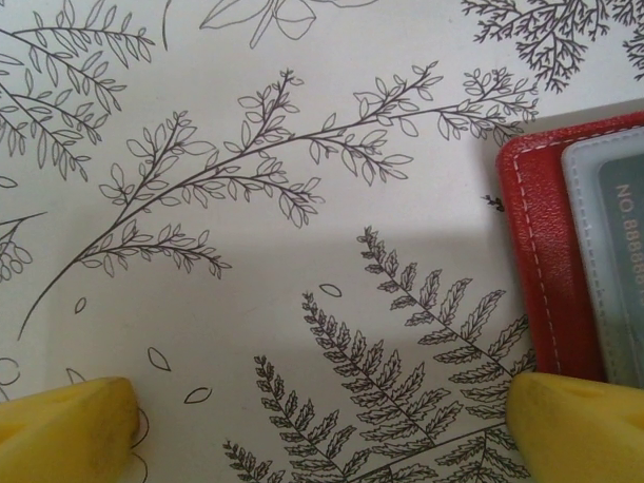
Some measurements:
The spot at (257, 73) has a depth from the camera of 3.7 in.
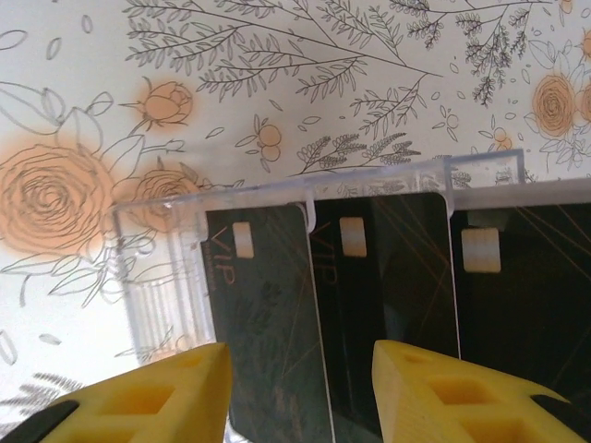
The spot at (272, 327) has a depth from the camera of 4.4 in.
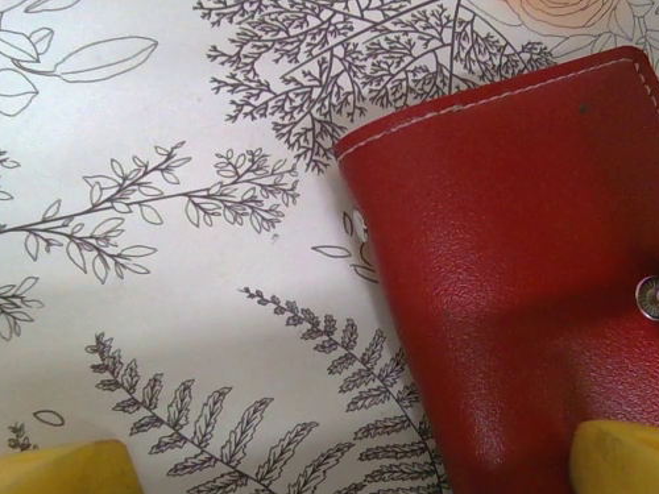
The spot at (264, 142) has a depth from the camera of 4.3 in.
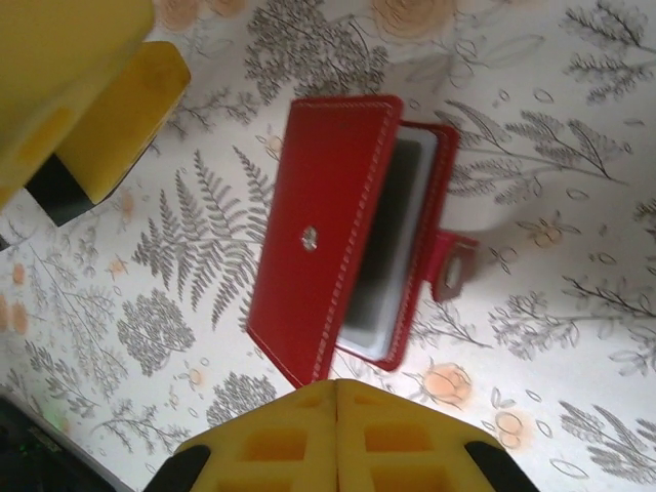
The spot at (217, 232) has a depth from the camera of 8.8 in.
